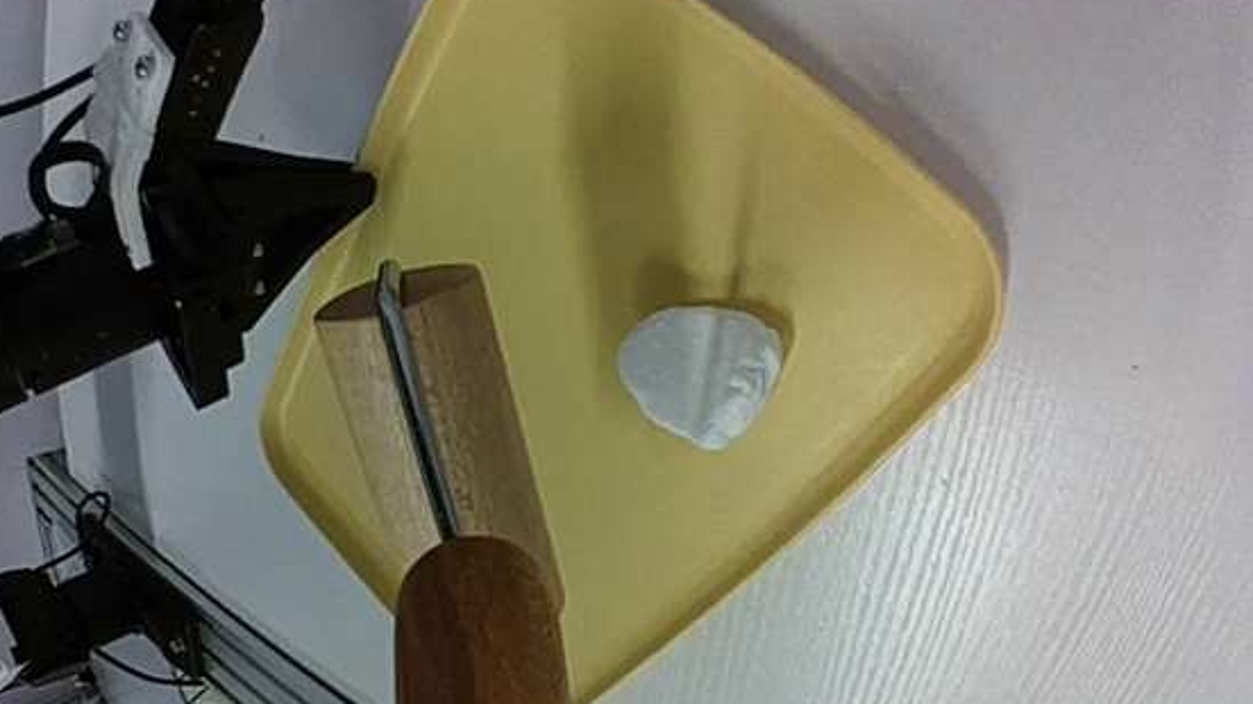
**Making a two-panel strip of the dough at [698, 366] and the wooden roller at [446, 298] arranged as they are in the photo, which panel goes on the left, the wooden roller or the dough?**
the wooden roller

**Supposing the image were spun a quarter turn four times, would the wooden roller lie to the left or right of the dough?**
left

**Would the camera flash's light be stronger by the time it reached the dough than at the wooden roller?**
no

